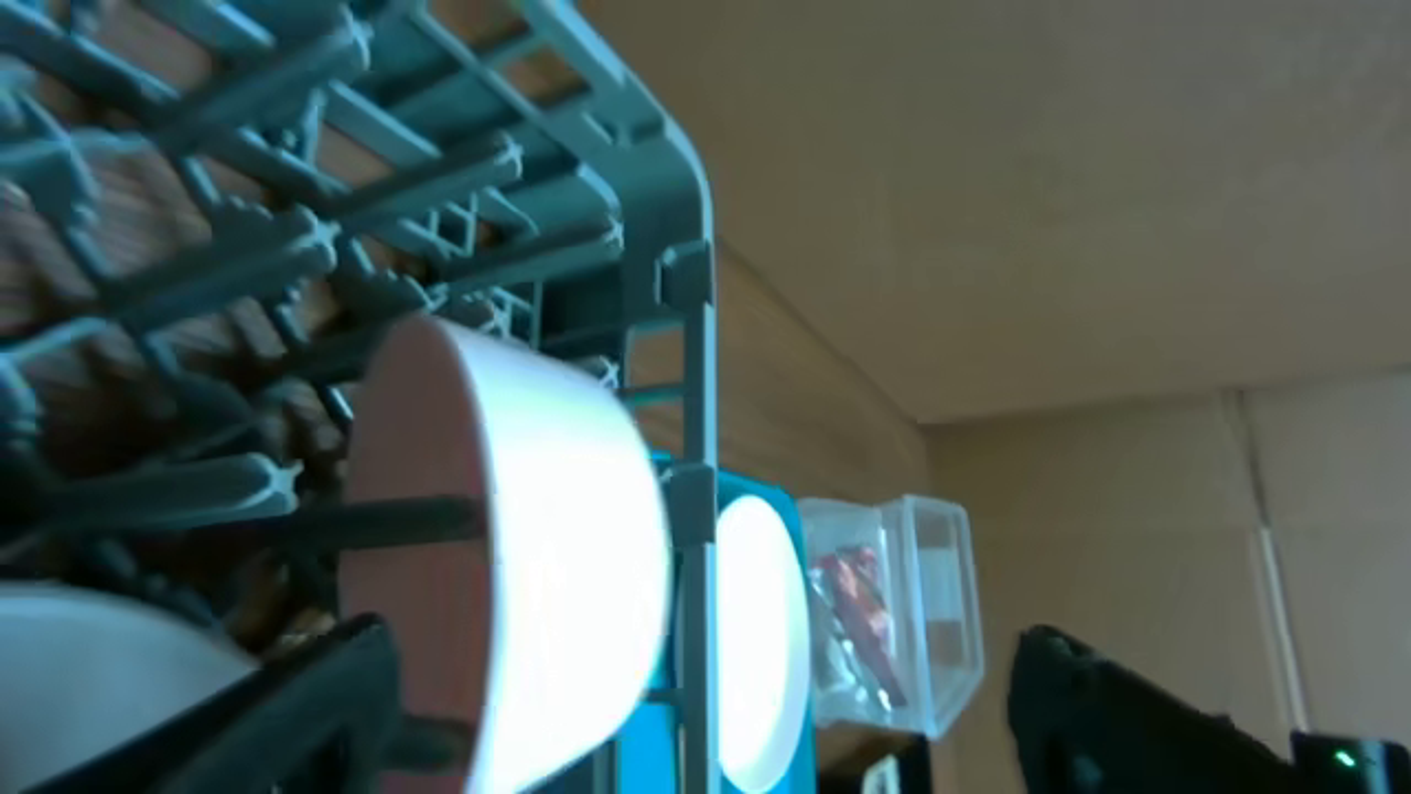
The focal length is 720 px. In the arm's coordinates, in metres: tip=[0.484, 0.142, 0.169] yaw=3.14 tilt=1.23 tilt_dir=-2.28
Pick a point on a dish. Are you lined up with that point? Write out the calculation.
Dish: pixel (508, 550)
Going straight down, the gripper lands at: (181, 647)
Offset right in the image ≈ 0.013 m
Offset up in the image ≈ 0.018 m
Image right, in the arm's axes = (cos(yaw), sin(yaw)) = (cos(3.14), sin(3.14)) = (-1.000, 0.002)
Image up, in the arm's axes = (-sin(yaw), cos(yaw)) = (-0.002, -1.000)
Move = offset right × image right + offset up × image up = 0.013 × (-1.000, 0.002) + 0.018 × (-0.002, -1.000) = (-0.013, -0.018) m
Goal = tip + move = (0.484, 0.142) + (-0.013, -0.018) = (0.471, 0.124) m
Length of the move = √((-0.013)² + (-0.018)²) = 0.022 m
Lined up (within 0.02 m)? 0.022 ≥ 0.02, so no
